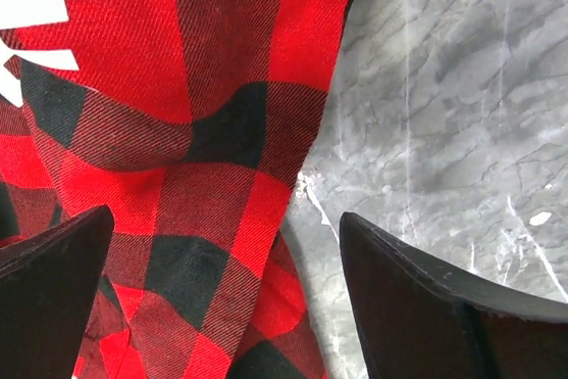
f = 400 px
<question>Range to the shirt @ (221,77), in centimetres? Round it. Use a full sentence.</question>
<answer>From where the picture was taken, the shirt @ (221,77) is about 12 cm away.</answer>
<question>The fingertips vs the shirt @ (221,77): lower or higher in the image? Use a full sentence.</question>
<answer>The fingertips are lower in the image.</answer>
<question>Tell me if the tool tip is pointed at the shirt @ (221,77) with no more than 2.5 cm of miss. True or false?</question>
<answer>False</answer>
